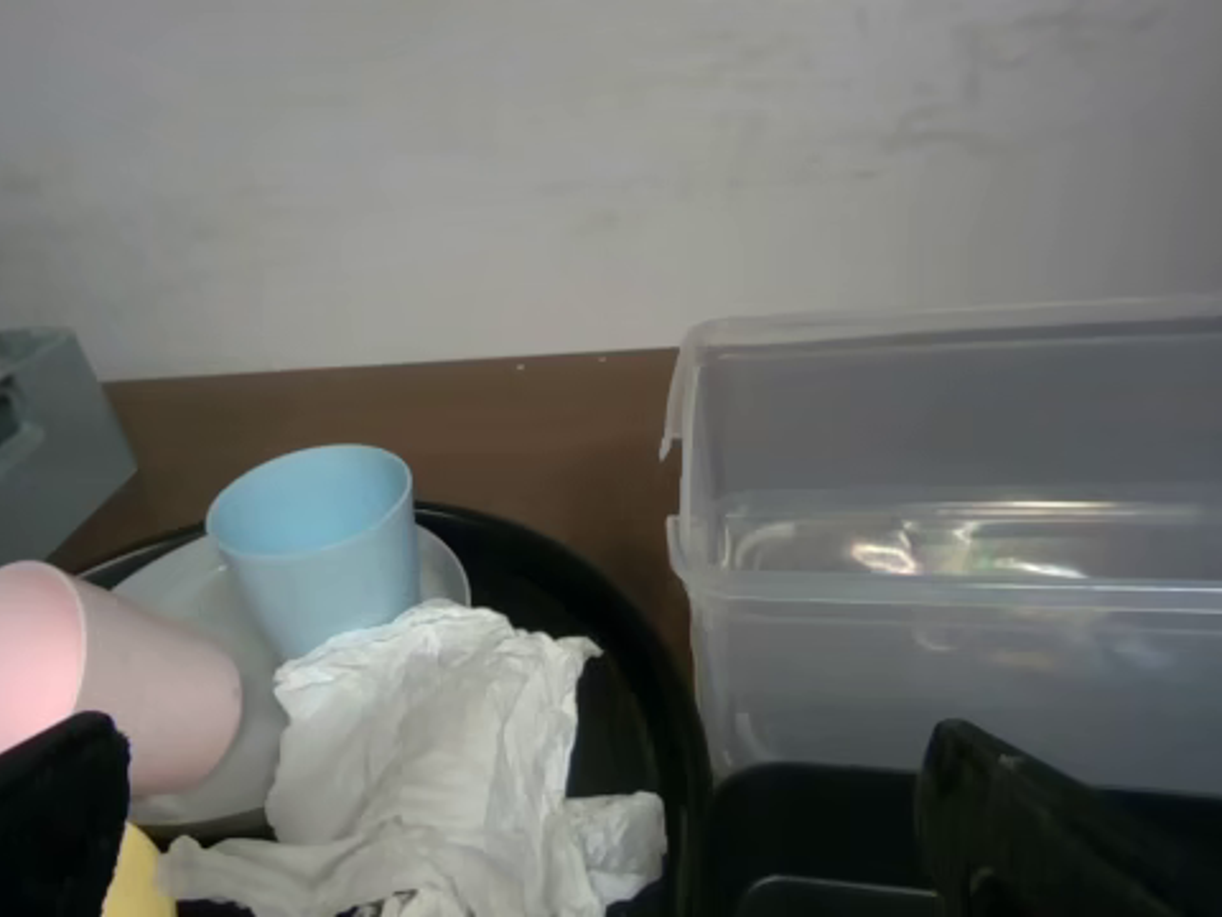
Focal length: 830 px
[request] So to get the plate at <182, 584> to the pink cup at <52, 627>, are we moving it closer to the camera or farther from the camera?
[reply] Closer
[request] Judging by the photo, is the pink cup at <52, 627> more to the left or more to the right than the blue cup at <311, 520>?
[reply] Left
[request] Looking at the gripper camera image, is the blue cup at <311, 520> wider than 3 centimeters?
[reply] Yes
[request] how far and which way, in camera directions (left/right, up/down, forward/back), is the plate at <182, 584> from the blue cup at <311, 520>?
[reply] 8.0 centimeters left, 3.6 centimeters down, 6.1 centimeters forward
